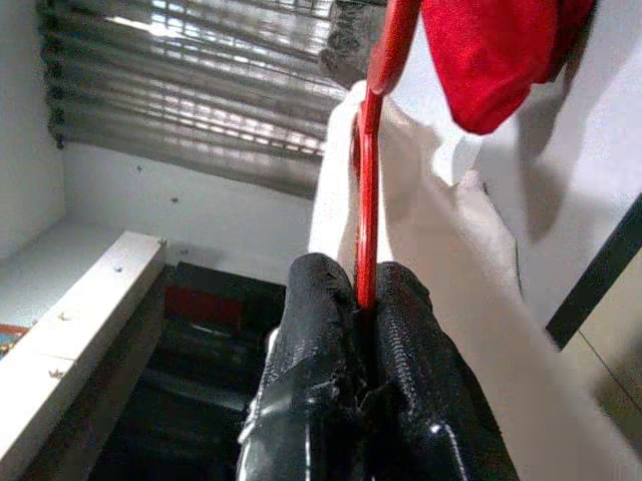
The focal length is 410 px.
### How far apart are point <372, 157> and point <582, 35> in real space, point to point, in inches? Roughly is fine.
9

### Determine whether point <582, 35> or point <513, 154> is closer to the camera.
point <582, 35>

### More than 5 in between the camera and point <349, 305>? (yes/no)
No.

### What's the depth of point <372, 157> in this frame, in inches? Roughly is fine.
3

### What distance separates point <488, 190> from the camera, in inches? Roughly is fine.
12

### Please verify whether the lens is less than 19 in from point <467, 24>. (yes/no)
Yes.

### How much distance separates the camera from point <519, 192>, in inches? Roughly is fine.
10

